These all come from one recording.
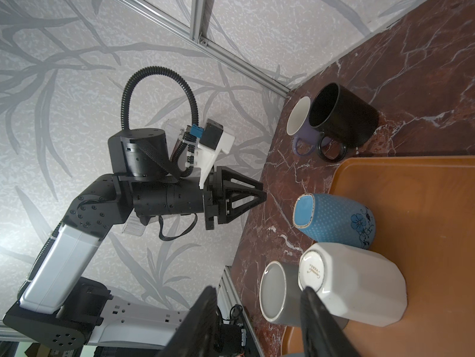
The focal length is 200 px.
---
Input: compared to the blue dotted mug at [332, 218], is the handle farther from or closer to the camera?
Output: farther
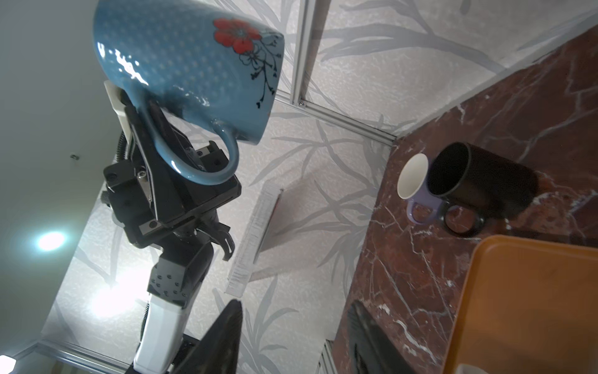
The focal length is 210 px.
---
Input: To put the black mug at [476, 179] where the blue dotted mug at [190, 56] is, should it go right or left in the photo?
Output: left
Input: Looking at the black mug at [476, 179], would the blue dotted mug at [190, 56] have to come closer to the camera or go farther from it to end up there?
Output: farther
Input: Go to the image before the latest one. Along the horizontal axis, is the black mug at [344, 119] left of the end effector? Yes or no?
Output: No
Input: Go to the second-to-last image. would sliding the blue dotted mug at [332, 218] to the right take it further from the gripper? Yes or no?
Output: Yes
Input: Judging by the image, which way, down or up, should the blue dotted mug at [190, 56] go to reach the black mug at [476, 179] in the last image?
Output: down
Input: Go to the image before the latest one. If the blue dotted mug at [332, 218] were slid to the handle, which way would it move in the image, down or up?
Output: up
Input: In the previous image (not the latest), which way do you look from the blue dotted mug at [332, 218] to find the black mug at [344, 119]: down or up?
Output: up
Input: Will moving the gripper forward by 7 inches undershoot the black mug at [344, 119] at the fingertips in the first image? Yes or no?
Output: Yes
